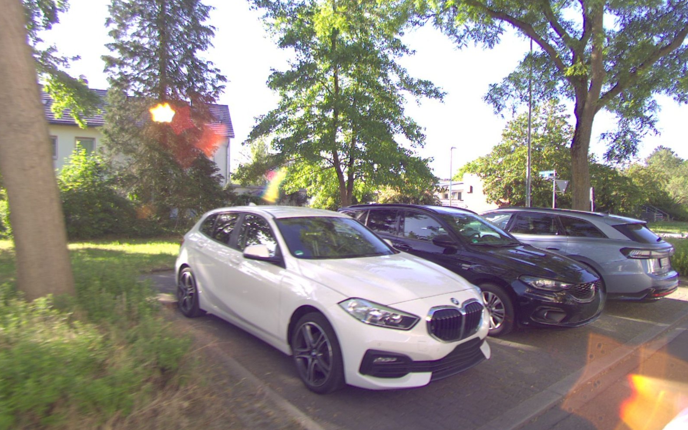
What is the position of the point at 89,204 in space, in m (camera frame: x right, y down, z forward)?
(-9.51, -0.36, 15.92)

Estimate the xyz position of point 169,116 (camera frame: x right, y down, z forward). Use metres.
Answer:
(-7.43, -4.03, 18.18)

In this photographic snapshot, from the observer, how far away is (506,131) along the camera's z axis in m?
36.7

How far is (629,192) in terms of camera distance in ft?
126

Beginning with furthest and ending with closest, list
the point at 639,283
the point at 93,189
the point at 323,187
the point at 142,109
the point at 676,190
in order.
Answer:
1. the point at 676,190
2. the point at 323,187
3. the point at 142,109
4. the point at 93,189
5. the point at 639,283

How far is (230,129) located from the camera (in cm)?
3200

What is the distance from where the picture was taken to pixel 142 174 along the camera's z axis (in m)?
16.9

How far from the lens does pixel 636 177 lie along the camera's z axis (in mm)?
38690

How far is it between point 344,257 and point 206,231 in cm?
232

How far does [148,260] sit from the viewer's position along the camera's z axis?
880 cm

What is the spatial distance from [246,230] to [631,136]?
11.9 m

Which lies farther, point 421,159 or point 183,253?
point 421,159

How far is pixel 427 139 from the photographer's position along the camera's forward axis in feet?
66.3

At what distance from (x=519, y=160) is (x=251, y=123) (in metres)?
24.4

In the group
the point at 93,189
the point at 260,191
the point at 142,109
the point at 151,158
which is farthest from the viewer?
the point at 260,191

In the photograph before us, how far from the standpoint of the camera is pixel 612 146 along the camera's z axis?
12.4 m

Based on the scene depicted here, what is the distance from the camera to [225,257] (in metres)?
4.75

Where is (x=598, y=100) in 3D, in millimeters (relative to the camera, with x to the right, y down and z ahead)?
(6755, -2936, 11631)

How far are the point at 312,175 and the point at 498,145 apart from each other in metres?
23.3

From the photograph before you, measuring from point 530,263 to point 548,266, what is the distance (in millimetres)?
203

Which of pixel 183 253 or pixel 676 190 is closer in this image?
pixel 183 253

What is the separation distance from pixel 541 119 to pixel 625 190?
357 inches

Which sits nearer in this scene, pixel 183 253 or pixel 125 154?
pixel 183 253
